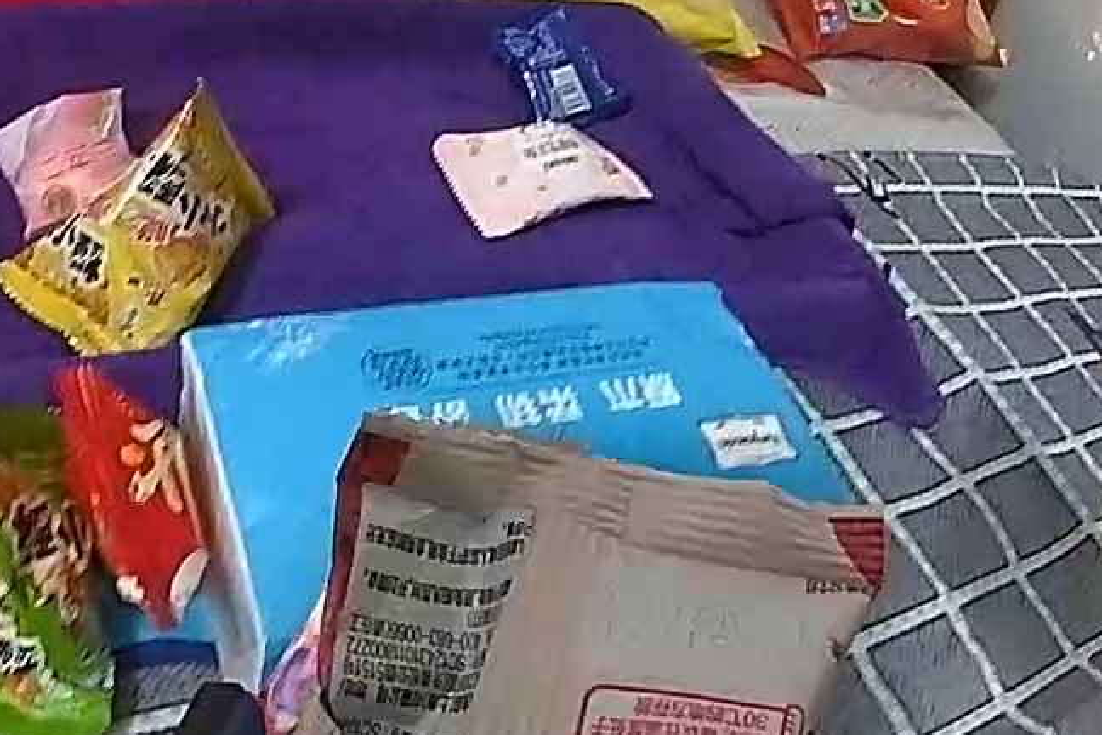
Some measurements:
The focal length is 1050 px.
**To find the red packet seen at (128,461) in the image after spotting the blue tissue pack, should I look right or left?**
left

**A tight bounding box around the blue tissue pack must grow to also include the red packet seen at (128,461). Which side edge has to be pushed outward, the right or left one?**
left

